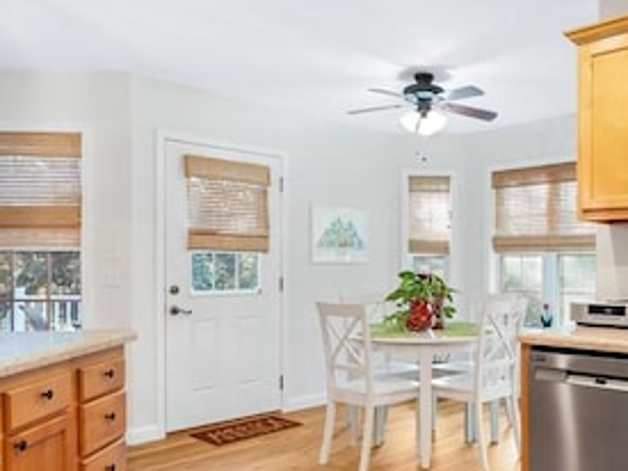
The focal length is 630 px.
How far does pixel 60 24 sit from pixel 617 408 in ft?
10.9

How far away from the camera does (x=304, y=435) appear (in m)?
4.28

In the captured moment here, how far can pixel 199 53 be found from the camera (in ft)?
13.2

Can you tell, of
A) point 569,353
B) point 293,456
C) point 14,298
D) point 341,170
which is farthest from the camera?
point 341,170

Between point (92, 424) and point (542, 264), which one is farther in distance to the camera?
point (542, 264)

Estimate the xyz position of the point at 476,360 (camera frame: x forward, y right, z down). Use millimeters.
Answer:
(3359, 903, 695)

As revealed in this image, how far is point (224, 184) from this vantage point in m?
4.82

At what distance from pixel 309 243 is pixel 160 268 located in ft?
3.91

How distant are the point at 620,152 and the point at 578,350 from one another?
0.86 metres

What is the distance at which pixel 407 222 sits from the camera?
565 cm

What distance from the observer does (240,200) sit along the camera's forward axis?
4895 mm

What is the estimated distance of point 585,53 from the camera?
98.8 inches

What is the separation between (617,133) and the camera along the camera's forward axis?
93.6 inches

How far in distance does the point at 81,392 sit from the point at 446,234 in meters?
3.77

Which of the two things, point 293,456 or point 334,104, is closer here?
point 293,456

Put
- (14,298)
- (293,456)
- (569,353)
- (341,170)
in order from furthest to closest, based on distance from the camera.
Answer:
1. (341,170)
2. (14,298)
3. (293,456)
4. (569,353)

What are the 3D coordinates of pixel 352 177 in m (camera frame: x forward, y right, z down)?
(5.49, 0.37, -0.49)

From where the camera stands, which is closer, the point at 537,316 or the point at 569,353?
the point at 569,353

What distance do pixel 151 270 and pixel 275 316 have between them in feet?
3.27

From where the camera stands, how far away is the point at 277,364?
5.03m

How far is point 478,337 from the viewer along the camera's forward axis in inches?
133

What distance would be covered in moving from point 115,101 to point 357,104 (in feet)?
5.25

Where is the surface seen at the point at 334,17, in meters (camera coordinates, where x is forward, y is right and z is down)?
(3.30, 0.13, -1.09)
